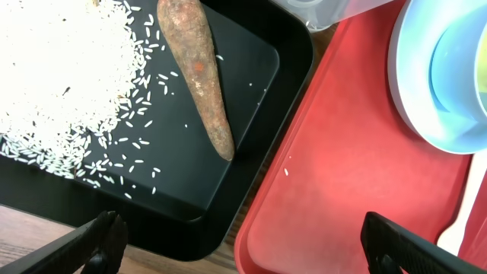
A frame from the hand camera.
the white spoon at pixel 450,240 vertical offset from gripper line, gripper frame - Down 15 cm
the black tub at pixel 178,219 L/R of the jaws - Left
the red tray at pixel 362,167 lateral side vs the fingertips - Right
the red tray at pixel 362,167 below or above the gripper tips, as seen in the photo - Above
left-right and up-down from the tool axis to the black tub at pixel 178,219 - Left 5 cm and down 8 cm
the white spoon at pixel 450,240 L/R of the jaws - Right
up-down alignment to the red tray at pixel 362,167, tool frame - Down 6 cm
